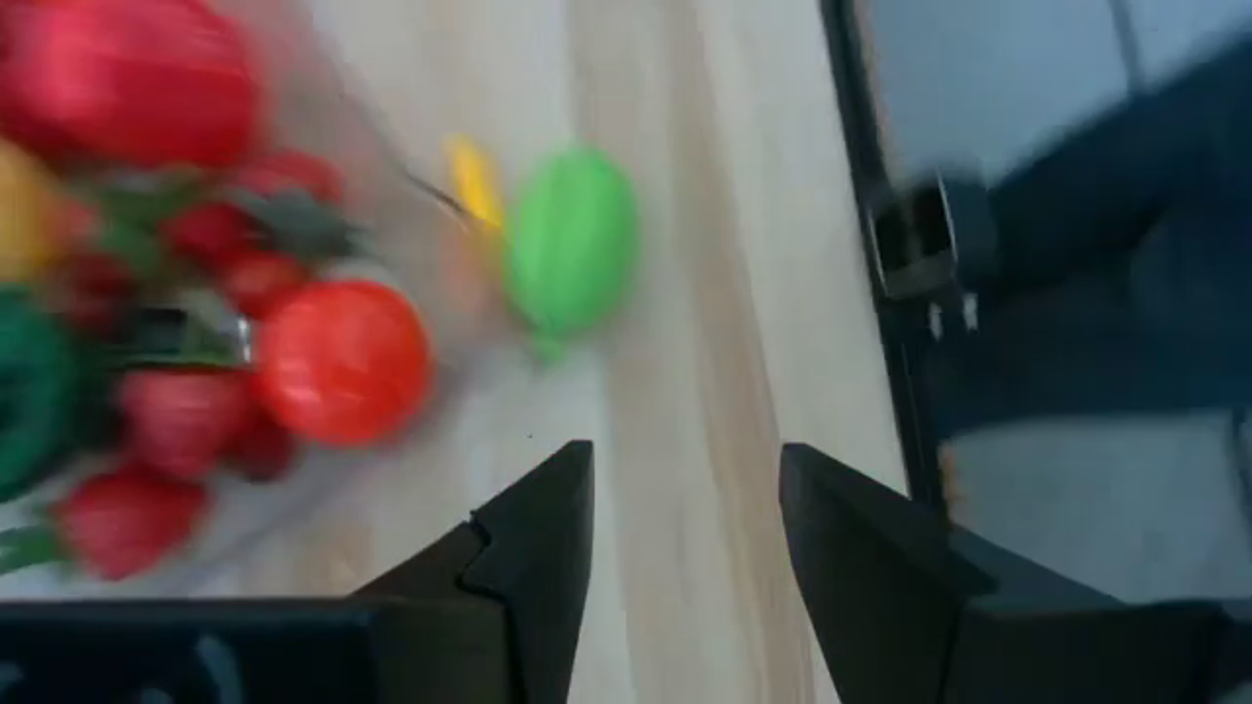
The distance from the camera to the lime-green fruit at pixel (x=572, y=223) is 0.224 m.
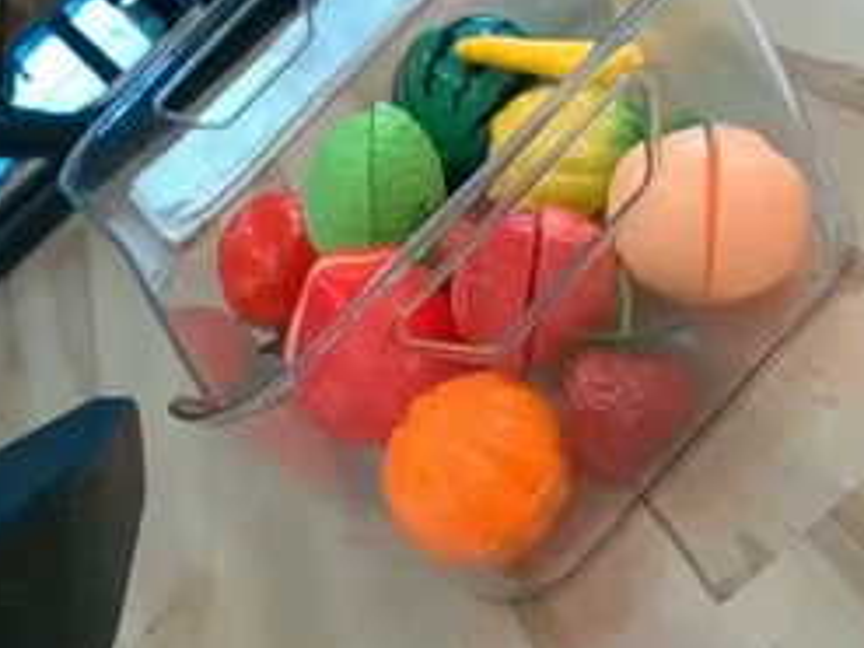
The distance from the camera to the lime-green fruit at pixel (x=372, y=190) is 0.370 m.
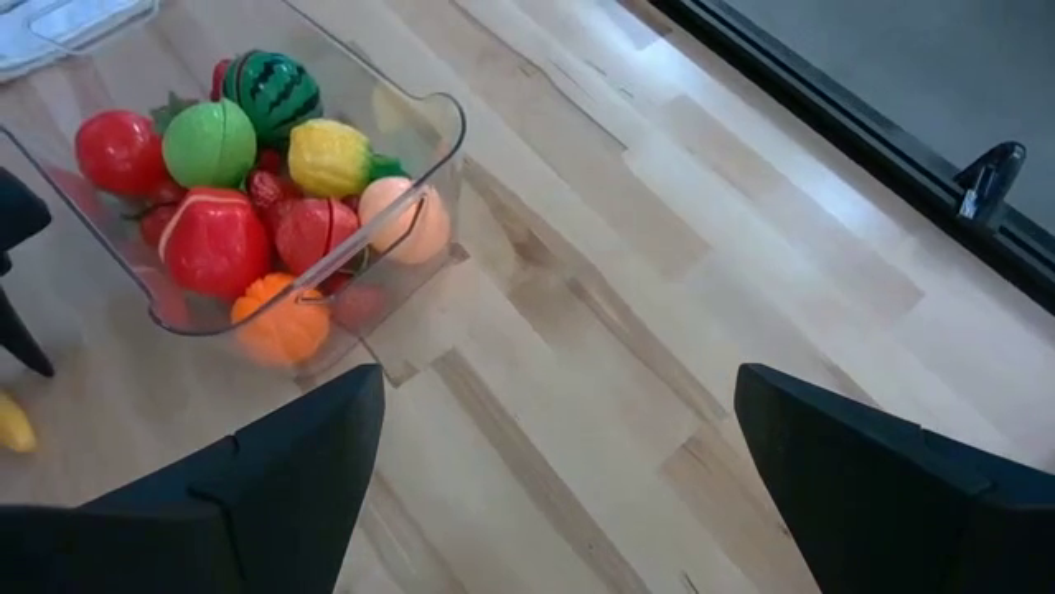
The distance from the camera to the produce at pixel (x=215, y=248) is 0.291 m.
